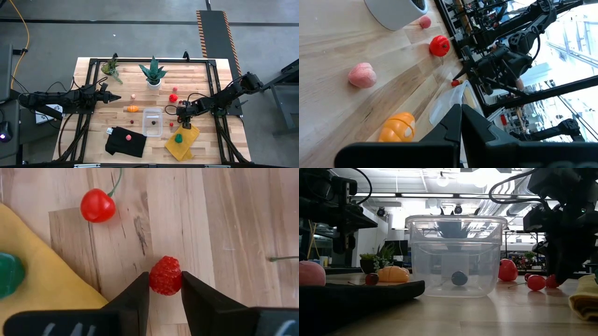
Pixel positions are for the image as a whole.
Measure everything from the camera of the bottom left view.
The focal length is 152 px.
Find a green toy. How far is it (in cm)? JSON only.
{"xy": [9, 273], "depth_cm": 10.5}
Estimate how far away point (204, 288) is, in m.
0.077
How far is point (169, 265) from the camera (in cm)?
10.5
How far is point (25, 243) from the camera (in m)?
0.122
